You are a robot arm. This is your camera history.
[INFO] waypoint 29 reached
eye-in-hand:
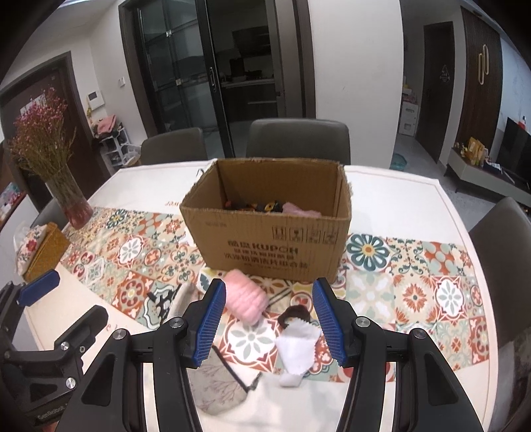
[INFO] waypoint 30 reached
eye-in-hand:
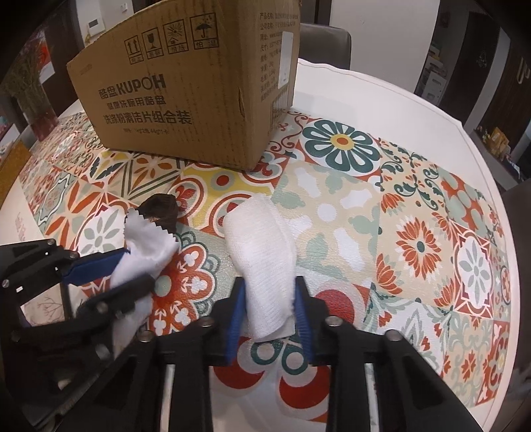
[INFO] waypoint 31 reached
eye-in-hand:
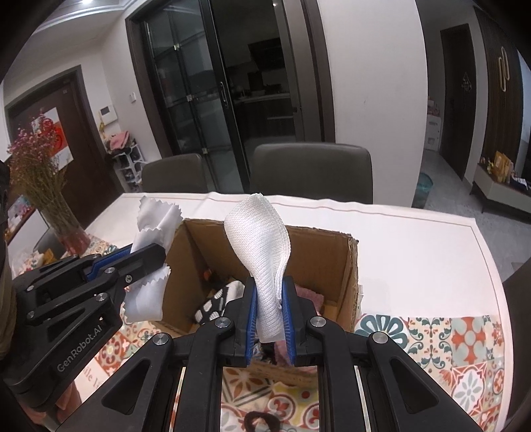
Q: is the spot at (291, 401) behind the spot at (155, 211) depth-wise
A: Yep
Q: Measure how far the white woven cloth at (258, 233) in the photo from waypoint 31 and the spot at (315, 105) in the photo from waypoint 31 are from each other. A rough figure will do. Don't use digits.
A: One thousand three hundred sixty-two millimetres
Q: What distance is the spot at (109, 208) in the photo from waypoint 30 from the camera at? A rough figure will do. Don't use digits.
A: One hundred sixty-one millimetres
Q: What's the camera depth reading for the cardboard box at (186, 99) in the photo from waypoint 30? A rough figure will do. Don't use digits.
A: One hundred sixteen millimetres
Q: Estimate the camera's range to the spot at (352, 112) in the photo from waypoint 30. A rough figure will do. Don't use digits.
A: Two hundred thirty-seven millimetres
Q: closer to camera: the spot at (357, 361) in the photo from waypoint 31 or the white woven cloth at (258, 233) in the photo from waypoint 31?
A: The spot at (357, 361) in the photo from waypoint 31
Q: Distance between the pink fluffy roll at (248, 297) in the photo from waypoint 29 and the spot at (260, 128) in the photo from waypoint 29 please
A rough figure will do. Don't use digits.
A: Six hundred thirteen millimetres
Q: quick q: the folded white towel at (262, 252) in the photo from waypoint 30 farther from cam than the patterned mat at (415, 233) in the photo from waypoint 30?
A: Nope
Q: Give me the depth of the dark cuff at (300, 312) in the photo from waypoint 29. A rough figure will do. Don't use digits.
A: Two hundred ninety-one millimetres
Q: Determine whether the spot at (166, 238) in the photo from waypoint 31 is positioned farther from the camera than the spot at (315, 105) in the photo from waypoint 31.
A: Nope
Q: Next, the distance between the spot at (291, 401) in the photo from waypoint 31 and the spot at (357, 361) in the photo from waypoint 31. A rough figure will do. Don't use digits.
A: Two hundred twenty-two millimetres
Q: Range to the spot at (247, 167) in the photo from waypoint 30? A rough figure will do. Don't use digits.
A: One hundred sixty-five millimetres
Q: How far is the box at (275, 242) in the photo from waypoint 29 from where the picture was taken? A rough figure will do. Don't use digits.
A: Two hundred seventy-three millimetres
